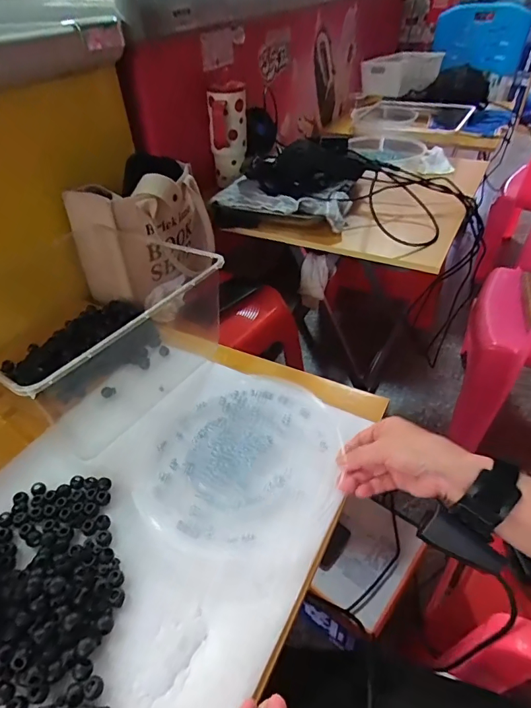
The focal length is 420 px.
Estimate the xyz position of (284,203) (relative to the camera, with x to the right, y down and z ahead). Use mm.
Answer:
(42, -324, 927)

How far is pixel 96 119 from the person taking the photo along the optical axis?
88.2cm

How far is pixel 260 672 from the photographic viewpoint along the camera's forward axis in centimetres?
36.4

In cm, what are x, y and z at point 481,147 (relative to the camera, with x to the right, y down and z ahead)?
(67.4, -63.9, 134.8)

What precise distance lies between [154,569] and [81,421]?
243 millimetres

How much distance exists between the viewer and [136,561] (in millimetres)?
436

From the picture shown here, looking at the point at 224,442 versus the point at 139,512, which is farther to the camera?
the point at 224,442

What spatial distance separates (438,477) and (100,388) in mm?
480

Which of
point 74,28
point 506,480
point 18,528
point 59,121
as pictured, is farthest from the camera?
point 59,121

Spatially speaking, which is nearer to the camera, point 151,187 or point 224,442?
point 224,442

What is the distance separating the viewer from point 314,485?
47.9cm

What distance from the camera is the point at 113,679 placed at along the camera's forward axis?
0.363 metres

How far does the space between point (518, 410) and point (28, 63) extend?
140.2 cm

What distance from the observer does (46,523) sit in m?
0.469

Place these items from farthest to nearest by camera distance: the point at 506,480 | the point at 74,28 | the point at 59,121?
the point at 59,121 > the point at 74,28 > the point at 506,480

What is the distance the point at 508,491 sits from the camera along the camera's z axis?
1.267 feet

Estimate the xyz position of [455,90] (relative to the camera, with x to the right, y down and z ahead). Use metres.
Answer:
(0.675, -0.934, 1.546)

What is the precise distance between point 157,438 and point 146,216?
1.322 ft

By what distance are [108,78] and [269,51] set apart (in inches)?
21.07

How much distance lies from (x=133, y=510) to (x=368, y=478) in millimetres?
271

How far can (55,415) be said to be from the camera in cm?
61.7

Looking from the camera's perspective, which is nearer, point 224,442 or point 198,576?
point 198,576

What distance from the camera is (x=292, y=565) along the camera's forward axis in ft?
1.381
